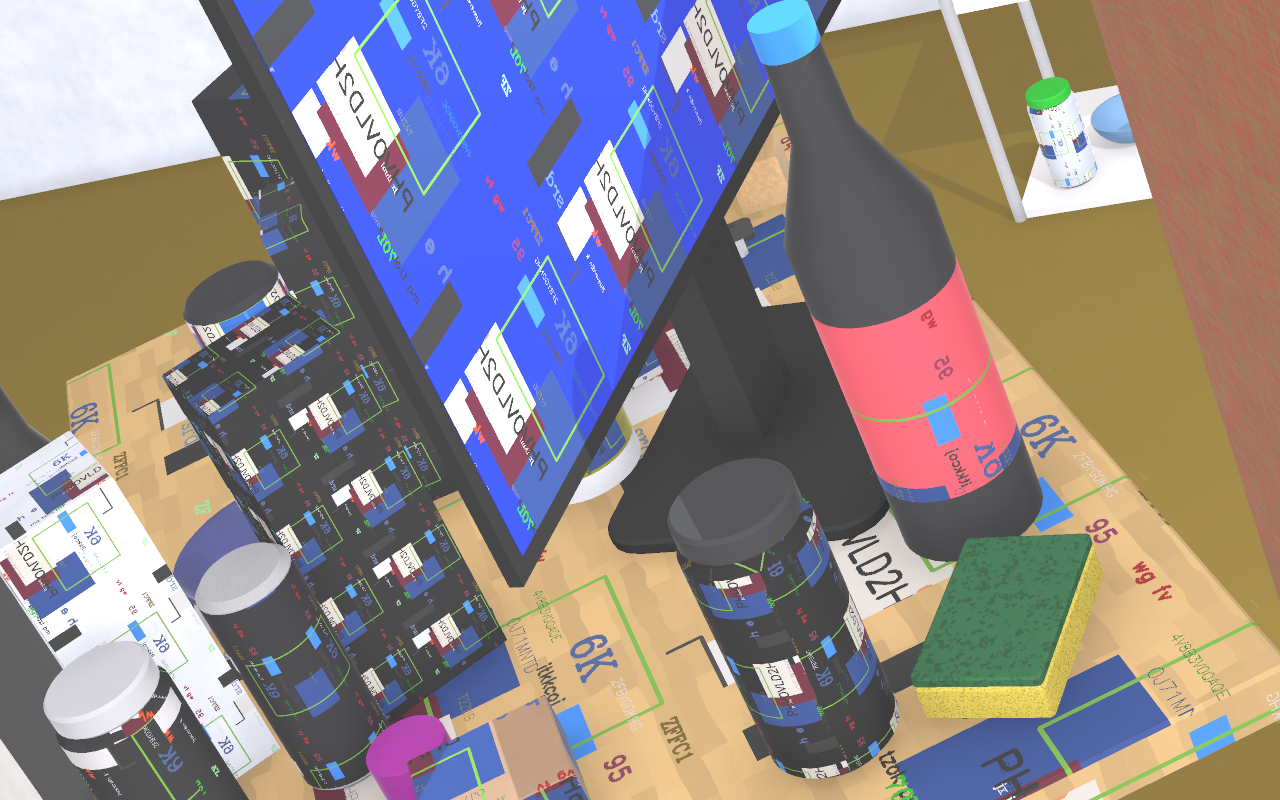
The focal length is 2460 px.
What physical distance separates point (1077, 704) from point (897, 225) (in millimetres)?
237

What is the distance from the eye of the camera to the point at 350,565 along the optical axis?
1.280 m

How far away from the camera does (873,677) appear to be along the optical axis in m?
1.142

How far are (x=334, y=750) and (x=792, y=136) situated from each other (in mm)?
401

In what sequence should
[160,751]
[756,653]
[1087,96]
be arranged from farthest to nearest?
[1087,96], [160,751], [756,653]

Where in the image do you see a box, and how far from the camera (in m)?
(337, 498), 1.264 m

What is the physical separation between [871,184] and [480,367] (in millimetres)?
203

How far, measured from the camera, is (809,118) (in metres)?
1.138

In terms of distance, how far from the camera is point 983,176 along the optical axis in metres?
3.390

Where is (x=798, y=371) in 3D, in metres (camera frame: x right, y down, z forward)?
(0.092, -0.017, 1.433)

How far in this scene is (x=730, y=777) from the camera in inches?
46.63

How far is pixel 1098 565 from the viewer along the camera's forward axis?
3.913 ft

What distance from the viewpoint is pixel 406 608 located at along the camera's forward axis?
1.305 metres

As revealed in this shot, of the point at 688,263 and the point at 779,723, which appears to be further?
the point at 688,263

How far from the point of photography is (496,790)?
1.196 meters

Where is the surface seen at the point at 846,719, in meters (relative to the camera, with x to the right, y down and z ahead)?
(0.095, 0.147, 1.134)

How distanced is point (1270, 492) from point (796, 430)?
816 mm

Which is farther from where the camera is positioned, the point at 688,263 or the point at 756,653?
the point at 688,263

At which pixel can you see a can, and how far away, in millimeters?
(292,663), 1244 millimeters
